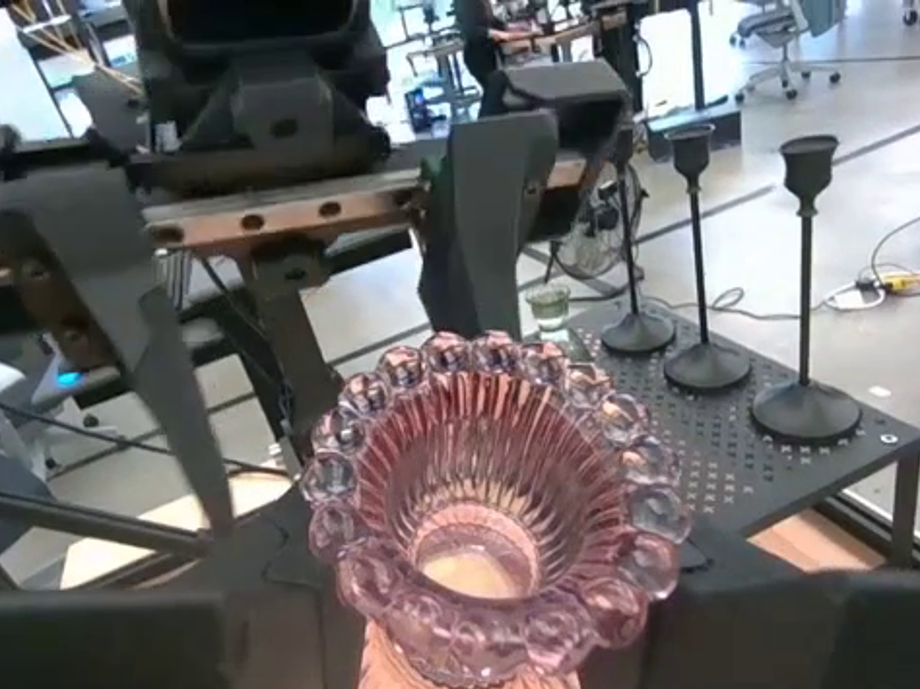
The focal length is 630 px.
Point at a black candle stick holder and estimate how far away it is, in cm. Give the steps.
Position in the image: (808, 414)
Edge pixels: (806, 138), (806, 443)
Size in pixels = 443 − 138 = 305 px
Actual size ≈ 20.6 cm
Distance from the camera = focal length × actual size ÷ size in pixels = 630 × 20.6 ÷ 305 = 42.6 cm
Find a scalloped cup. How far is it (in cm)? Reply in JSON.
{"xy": [501, 523], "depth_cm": 7.7}
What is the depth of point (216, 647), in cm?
3.5
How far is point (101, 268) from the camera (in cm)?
13.5
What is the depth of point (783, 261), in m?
2.62
